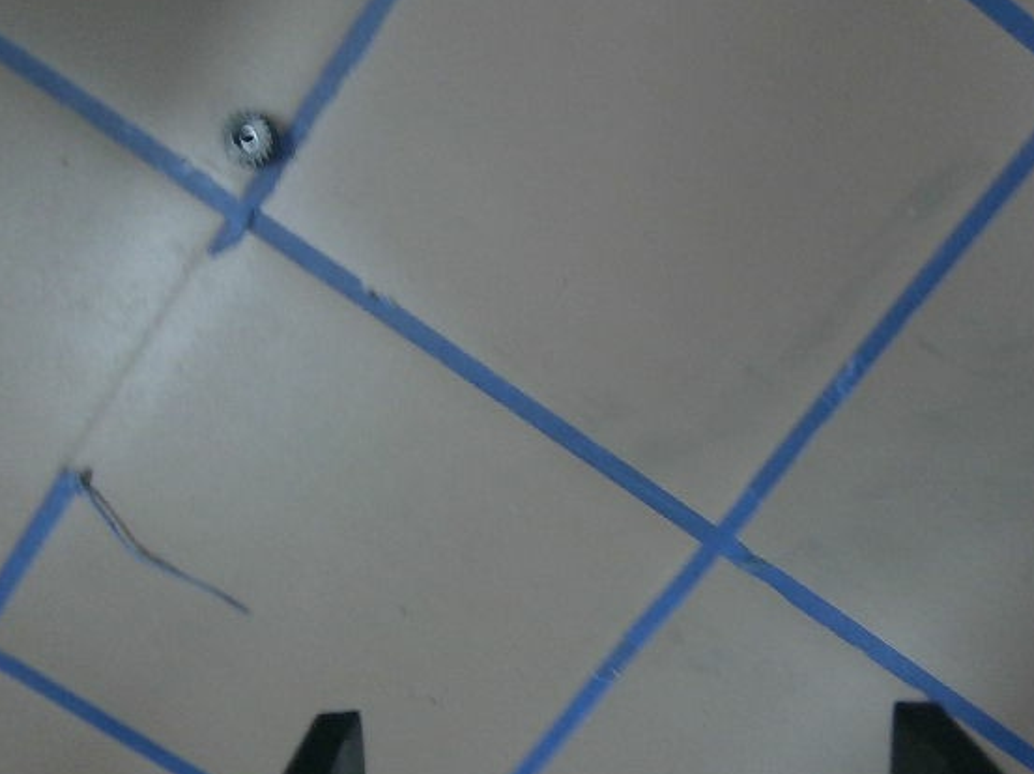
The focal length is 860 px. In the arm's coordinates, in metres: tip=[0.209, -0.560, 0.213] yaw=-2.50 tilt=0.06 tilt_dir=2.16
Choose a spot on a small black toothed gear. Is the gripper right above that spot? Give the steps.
Small black toothed gear: at (251, 137)
Spot straight below the gripper: (588, 469)
Gap right in the image ≈ -0.133 m
Gap up in the image ≈ 0.141 m
Image right, in the arm's axes = (cos(yaw), sin(yaw)) = (cos(-2.50), sin(-2.50)) = (-0.801, -0.598)
Image up, in the arm's axes = (-sin(yaw), cos(yaw)) = (0.598, -0.801)
Move = gap right × image right + gap up × image up = -0.133 × (-0.801, -0.598) + 0.141 × (0.598, -0.801) = (0.191, -0.033) m
Target = tip + move = (0.209, -0.560) + (0.191, -0.033) = (0.400, -0.593) m
Distance to move = √(0.191² + (-0.033)²) = 0.194 m
Lined up (within 0.02 m)? 0.194 ≥ 0.02, so no
